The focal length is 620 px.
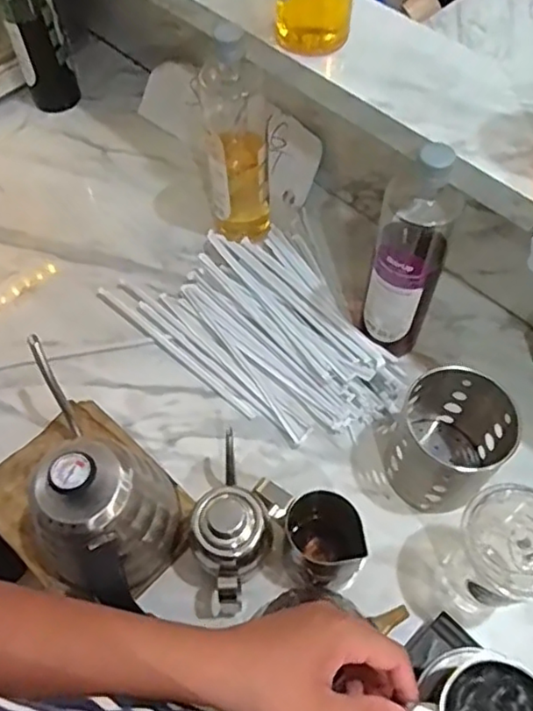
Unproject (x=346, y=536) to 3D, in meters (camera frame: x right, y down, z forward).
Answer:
(0.078, 0.177, 0.607)

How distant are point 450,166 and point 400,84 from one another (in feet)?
0.417

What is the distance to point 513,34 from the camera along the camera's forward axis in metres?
1.187

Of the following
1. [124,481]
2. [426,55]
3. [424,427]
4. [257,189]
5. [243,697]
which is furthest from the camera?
[257,189]

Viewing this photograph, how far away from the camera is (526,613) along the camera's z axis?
57.9cm

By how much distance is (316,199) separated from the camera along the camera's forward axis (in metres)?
0.834

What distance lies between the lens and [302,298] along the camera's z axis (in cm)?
73.6

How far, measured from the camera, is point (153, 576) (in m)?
0.595

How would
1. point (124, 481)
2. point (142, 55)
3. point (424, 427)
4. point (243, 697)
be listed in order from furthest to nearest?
point (142, 55) > point (424, 427) > point (124, 481) > point (243, 697)

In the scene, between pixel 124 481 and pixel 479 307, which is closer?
pixel 124 481

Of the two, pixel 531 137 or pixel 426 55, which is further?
pixel 426 55

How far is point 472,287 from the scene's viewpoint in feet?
2.487

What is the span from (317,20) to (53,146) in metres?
0.501

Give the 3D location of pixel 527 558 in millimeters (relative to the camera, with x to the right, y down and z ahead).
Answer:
(202, 157, 483)

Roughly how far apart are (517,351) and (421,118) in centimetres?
29.9

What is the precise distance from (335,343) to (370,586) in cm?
25.4

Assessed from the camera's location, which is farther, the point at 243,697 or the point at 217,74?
the point at 217,74

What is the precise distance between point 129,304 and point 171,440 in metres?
0.188

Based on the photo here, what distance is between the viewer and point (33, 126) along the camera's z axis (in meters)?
0.926

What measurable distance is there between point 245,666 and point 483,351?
463 mm

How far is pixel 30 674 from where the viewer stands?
360 millimetres

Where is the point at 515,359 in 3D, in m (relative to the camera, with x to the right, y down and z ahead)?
(0.283, 0.005, 0.710)

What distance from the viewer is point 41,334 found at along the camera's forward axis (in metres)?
0.735
